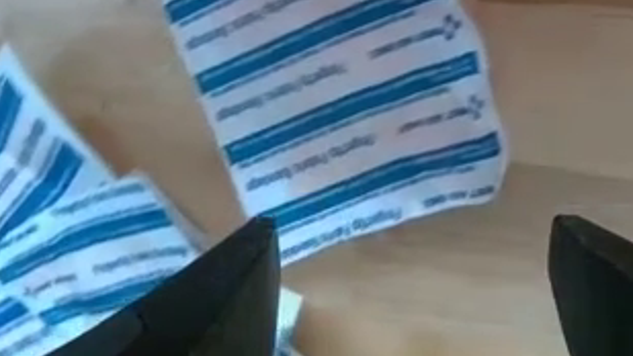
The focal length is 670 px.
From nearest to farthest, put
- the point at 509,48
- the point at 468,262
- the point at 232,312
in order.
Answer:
the point at 232,312 → the point at 509,48 → the point at 468,262

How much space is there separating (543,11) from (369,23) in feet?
0.107

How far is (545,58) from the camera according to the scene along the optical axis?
0.119 meters

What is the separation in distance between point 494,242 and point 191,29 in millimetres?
77

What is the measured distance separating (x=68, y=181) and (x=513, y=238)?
0.103 metres

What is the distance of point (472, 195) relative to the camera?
12.8cm

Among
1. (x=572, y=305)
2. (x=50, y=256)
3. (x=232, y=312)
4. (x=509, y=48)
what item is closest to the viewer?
(x=232, y=312)

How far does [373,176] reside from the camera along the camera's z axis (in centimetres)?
13.7

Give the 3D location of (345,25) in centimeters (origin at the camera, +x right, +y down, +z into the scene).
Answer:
(0.6, -3.0, 13.0)

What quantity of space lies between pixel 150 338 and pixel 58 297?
109mm

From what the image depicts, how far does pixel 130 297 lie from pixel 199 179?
0.032 metres

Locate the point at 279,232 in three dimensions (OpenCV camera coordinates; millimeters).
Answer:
(-8, 12, 146)

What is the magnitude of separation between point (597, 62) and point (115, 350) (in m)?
0.094

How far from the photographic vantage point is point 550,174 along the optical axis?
0.128m

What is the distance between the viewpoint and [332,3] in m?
0.129

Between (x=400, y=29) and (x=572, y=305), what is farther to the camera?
(x=400, y=29)

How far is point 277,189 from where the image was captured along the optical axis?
146 mm

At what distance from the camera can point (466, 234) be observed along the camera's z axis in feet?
0.454

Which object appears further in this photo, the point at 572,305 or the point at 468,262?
the point at 468,262

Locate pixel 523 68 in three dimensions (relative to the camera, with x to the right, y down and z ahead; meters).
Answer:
(0.039, -0.021, 0.121)

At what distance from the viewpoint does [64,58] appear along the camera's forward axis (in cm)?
15.5

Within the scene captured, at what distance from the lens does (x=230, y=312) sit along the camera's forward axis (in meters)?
0.079
